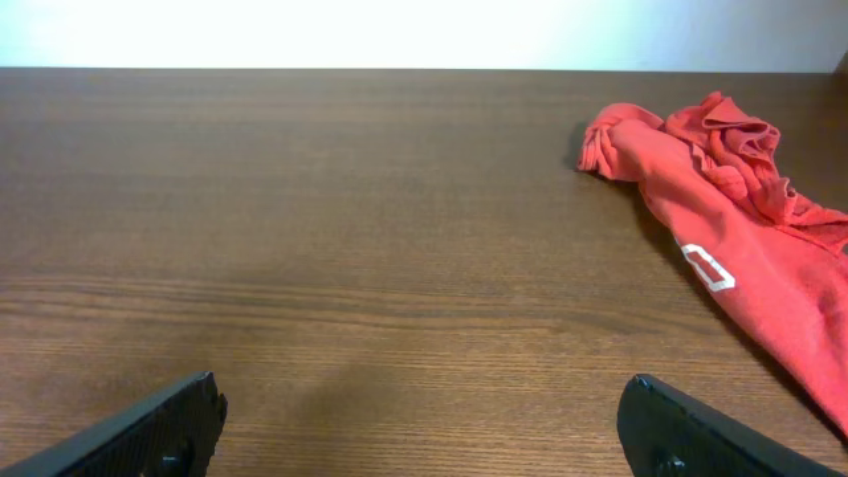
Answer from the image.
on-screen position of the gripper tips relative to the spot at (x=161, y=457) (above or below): above
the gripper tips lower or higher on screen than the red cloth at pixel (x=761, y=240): lower
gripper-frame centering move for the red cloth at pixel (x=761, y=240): right 0.230 m, down 0.051 m
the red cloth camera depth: 0.288 m
